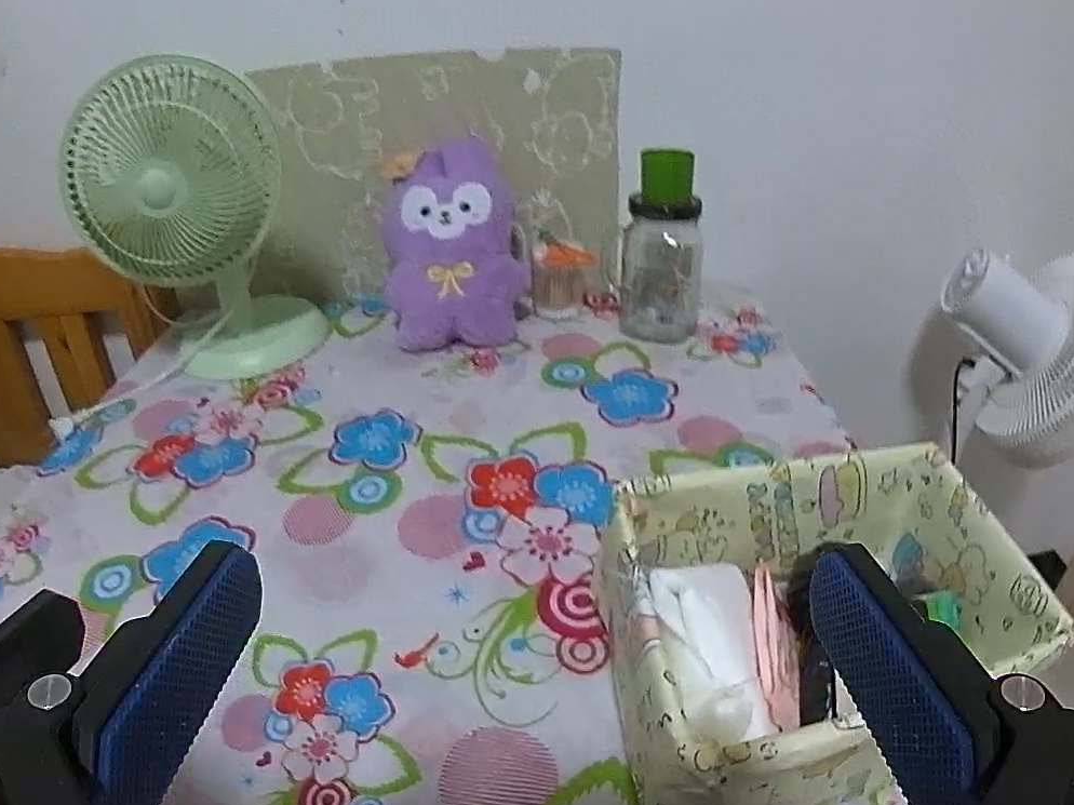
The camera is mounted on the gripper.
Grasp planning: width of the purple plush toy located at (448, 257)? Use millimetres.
129 millimetres

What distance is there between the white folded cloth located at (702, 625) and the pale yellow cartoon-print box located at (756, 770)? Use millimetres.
67 millimetres

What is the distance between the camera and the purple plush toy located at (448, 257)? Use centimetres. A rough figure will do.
64 centimetres

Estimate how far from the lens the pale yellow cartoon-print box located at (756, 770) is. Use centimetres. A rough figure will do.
19 centimetres

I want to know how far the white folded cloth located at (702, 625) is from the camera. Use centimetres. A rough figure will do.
24 centimetres

